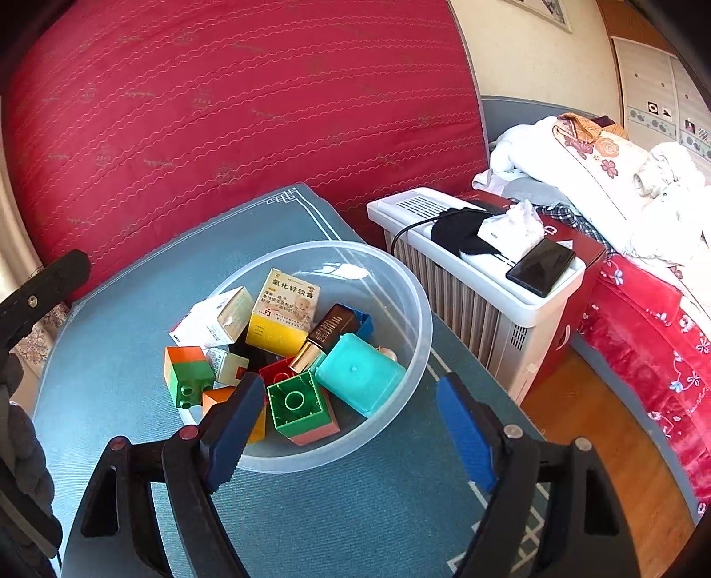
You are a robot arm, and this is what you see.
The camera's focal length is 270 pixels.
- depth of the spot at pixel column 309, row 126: 0.619 metres.
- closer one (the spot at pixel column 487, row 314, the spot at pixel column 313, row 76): The spot at pixel column 487, row 314.
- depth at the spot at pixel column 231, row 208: 0.649 metres.
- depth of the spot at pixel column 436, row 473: 0.140 metres.
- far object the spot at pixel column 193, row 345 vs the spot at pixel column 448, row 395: The spot at pixel column 193, row 345.
